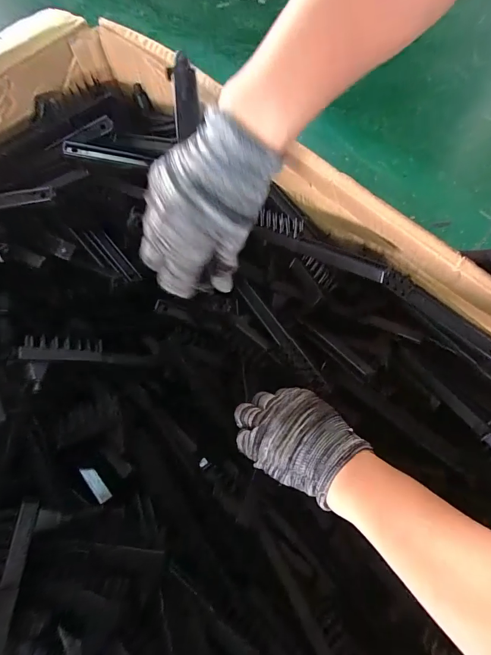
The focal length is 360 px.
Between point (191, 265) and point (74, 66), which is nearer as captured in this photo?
point (191, 265)

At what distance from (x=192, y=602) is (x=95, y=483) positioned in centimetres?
14.0

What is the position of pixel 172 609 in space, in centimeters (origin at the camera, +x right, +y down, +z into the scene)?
(-5.8, 23.5, 31.2)

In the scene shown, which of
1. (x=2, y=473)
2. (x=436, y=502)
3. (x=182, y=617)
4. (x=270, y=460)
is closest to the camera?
(x=436, y=502)

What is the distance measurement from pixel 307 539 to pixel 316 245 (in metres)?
0.316

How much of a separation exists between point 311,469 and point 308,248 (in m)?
0.226

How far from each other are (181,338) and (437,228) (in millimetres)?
489

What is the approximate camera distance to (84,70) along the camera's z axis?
0.439 meters

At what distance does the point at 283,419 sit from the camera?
293 millimetres

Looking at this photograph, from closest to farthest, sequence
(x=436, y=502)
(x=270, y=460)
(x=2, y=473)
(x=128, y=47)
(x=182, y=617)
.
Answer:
(x=436, y=502)
(x=270, y=460)
(x=182, y=617)
(x=2, y=473)
(x=128, y=47)

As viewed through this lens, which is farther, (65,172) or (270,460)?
(65,172)

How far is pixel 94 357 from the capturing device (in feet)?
1.255

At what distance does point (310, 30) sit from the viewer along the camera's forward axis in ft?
0.755

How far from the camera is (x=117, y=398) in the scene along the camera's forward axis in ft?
1.319

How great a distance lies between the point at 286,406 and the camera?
30.1 centimetres

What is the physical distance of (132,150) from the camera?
425 mm

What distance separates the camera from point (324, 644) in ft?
1.004

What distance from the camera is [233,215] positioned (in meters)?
0.245

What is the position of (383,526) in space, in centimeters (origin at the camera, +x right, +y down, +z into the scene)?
(8.8, 12.4, 21.6)

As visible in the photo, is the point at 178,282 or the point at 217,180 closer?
the point at 217,180

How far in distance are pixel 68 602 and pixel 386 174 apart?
2.397ft

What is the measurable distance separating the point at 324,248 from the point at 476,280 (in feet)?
0.499

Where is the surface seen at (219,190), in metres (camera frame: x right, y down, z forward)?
(-0.015, -0.092, 0.240)
